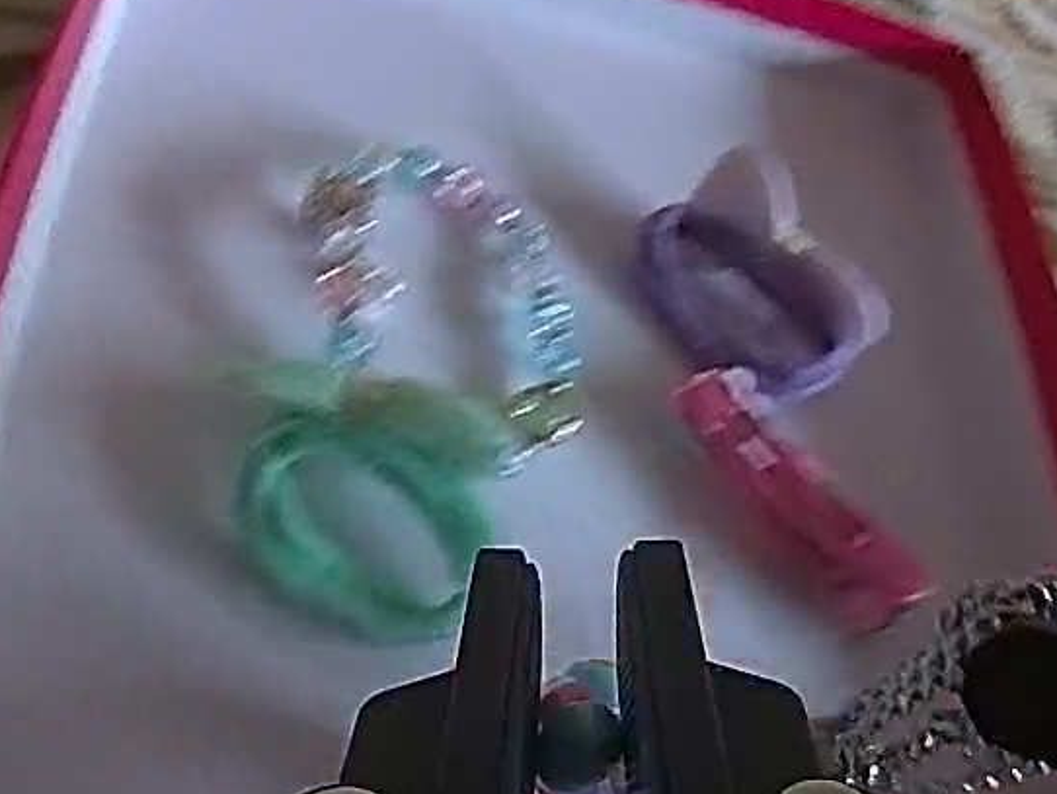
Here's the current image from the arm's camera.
Image-space vertical direction needed to move the purple clip at pixel (x=726, y=266) onto the pink clip at pixel (x=866, y=574): up or down? down
Looking at the gripper camera image, is the purple clip at pixel (x=726, y=266) wider than 2 centimeters? Write 1 for yes and 0 for no. 1
Would moving the purple clip at pixel (x=726, y=266) left or right bring it to the horizontal centre of the image? left
